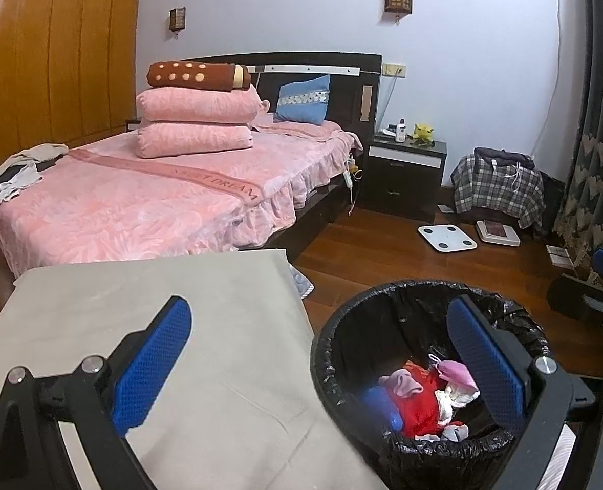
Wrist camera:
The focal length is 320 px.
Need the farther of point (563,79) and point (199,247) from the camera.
It would be point (563,79).

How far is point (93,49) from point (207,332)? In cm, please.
Roughly 354.4 cm in a straight line.

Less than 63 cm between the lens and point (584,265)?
no

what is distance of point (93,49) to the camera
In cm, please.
Point (93,49) sits about 231.2 cm away.

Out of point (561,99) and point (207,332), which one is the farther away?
Point (561,99) sits farther back.

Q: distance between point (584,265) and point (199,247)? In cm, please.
Roughly 186.5 cm in a straight line.

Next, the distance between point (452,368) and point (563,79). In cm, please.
Approximately 219.6 cm.

